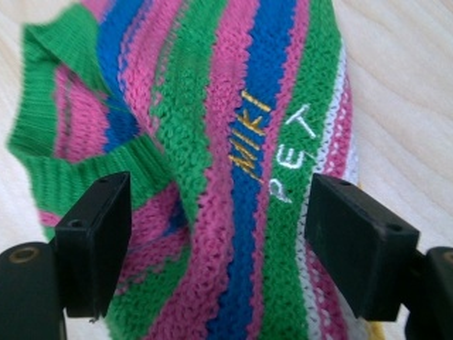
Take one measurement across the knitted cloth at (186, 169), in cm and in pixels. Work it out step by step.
Actual size ~ 11.4 cm
Edges: (27, 169), (354, 169)
Size in pixels = 354 - 27 = 327 px
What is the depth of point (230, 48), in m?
0.113
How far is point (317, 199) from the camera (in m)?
0.087
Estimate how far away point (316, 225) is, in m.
0.088
